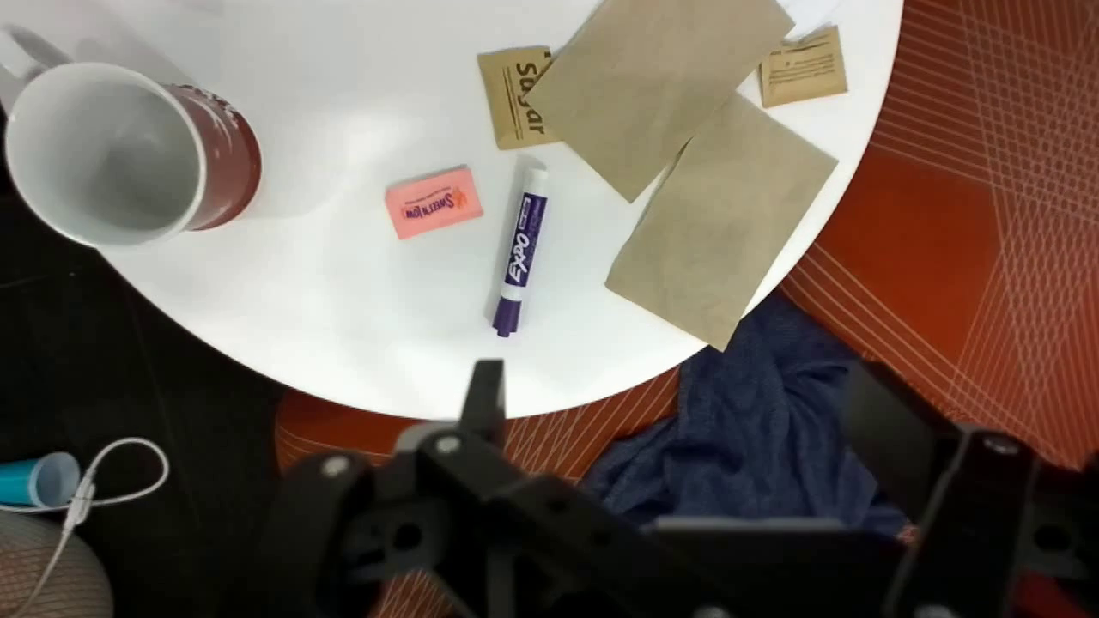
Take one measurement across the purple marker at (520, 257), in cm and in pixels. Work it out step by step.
Physical size ~ 12.1 cm
Opposite edges: (503, 337), (540, 168)
Apparent size = sqrt((540 - 503)**2 + (337 - 168)**2) = 173 px
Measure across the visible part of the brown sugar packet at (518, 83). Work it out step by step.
Physical size ~ 6.3 cm
Opposite edges: (513, 49), (528, 145)
Apparent size = sqrt((528 - 513)**2 + (145 - 49)**2) = 97 px
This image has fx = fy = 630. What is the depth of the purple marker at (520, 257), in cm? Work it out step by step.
Depth = focal length * physical size / apparent size = 630 * 12.1 / 173 = 44.1 cm
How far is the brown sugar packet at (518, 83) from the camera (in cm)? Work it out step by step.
Depth = focal length * physical size / apparent size = 630 * 6.3 / 97 = 40.9 cm
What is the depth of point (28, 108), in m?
0.32
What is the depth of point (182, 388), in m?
1.17
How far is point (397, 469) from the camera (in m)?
0.12
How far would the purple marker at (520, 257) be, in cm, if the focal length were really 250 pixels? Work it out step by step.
Depth = focal length * physical size / apparent size = 250 * 12.1 / 173 = 17.5 cm
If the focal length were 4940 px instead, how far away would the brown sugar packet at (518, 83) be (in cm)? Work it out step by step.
Depth = focal length * physical size / apparent size = 4940 * 6.3 / 97 = 320.8 cm
